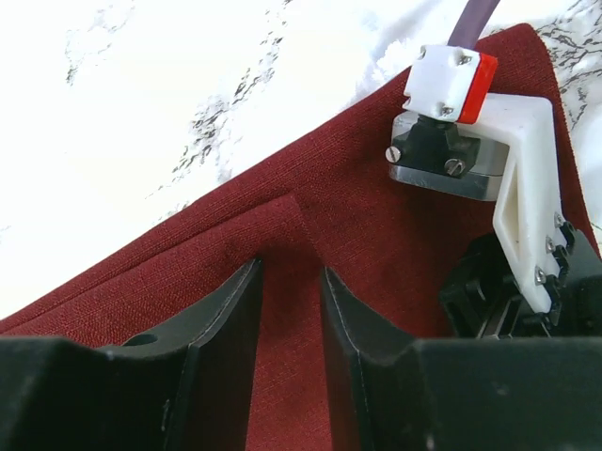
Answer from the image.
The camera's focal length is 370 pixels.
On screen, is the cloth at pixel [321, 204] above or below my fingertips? above
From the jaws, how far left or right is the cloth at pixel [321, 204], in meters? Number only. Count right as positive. 0.014
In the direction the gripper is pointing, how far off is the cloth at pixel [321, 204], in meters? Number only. 0.031
